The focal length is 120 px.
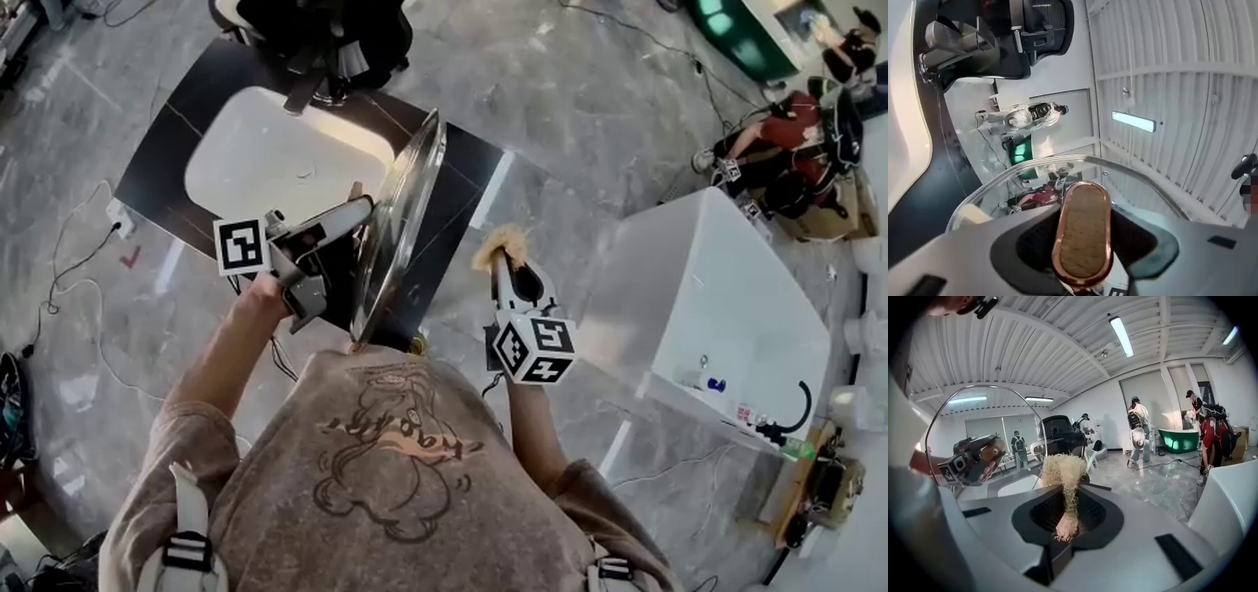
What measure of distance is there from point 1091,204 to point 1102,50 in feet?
12.392

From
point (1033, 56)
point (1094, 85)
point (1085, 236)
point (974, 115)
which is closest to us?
point (1085, 236)

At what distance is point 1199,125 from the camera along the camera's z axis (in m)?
1.117

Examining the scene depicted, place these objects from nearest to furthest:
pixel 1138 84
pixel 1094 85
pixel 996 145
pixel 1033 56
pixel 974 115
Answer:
pixel 1033 56, pixel 974 115, pixel 1138 84, pixel 996 145, pixel 1094 85

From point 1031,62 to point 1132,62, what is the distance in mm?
2398

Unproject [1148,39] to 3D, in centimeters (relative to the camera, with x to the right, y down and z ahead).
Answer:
(121.8, -183.5, 137.6)

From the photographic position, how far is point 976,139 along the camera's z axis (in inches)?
62.16

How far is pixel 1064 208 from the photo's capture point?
9.9 cm

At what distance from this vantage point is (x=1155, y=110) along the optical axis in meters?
1.782

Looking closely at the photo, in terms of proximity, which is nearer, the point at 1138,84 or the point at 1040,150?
the point at 1138,84

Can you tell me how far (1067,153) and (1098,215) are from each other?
12.240 ft

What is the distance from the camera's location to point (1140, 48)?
1.606 m

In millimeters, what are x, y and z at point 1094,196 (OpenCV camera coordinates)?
(19, 44, 103)

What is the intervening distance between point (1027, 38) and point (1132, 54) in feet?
8.171

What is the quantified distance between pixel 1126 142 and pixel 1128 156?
1.184 feet

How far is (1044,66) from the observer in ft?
8.643

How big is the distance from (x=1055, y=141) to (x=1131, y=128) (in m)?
2.135

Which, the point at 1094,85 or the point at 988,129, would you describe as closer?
the point at 988,129

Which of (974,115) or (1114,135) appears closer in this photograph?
(974,115)

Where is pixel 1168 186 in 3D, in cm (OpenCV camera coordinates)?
(166.3, 70.1, 173.2)

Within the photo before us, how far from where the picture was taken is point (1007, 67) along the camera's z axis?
463mm

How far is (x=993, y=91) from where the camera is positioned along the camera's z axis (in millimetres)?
2456

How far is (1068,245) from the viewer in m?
0.075
